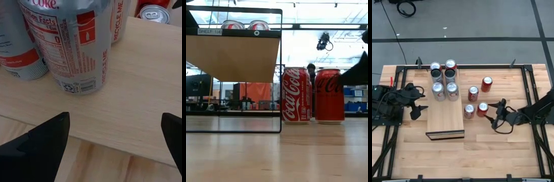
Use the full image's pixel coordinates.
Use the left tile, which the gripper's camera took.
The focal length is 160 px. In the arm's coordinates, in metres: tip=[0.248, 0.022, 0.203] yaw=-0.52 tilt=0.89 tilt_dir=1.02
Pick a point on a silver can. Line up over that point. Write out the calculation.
Silver can: at (78, 45)
Going straight down, the gripper lands at: (110, 144)
Gap right in the picture ≈ -0.027 m
Gap up in the picture ≈ 0.045 m
Picture right, in the arm's axes = (cos(yaw), sin(yaw)) = (cos(-0.52), sin(-0.52)) = (0.868, -0.497)
Picture up, in the arm's axes = (-sin(yaw), cos(yaw)) = (0.497, 0.868)
Move = gap right × picture right + gap up × picture up = -0.027 × (0.868, -0.497) + 0.045 × (0.497, 0.868) = (-0.001, 0.052) m
Target = tip + move = (0.248, 0.022) + (-0.001, 0.052) = (0.247, 0.074) m
Distance to move = √((-0.001)² + 0.052²) = 0.052 m
Lined up before the move (within 0.02 m)? 0.052 ≥ 0.02, so no
